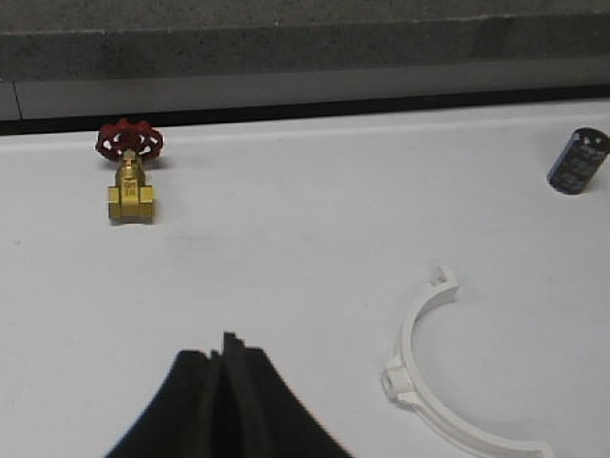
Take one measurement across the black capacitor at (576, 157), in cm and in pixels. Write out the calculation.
Actual size ≈ 2.7 cm
Edge pixels: (564, 149), (594, 171)
Size in the image = √((594 − 564)² + (171 − 149)²) = 37 px
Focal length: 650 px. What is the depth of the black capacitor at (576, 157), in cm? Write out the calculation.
Depth = focal length × actual size / size in the image = 650 × 2.7 / 37 = 47.4 cm
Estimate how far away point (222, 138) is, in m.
0.554
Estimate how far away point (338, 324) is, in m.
0.439
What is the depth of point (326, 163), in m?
0.539
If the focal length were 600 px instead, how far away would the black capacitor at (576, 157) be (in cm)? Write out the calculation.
Depth = focal length × actual size / size in the image = 600 × 2.7 / 37 = 43.8 cm
